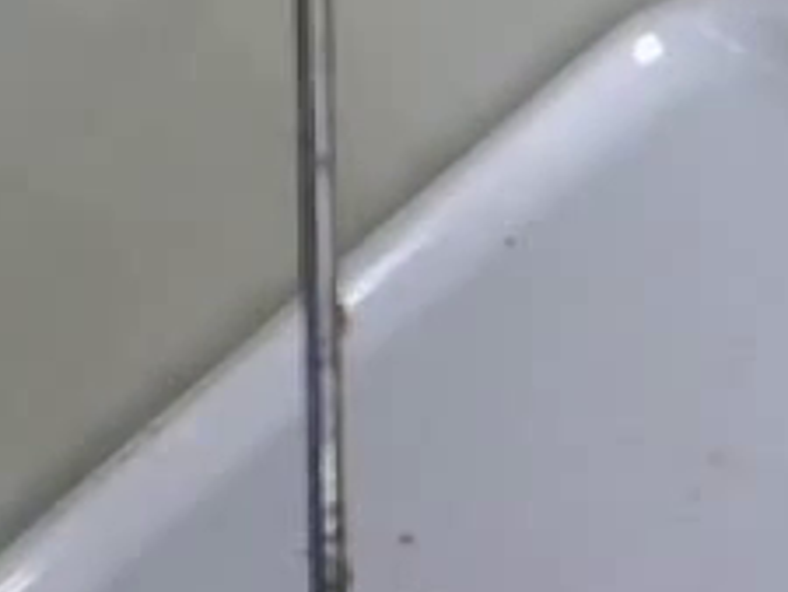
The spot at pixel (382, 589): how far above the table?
0.0 in

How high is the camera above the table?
10.5 in

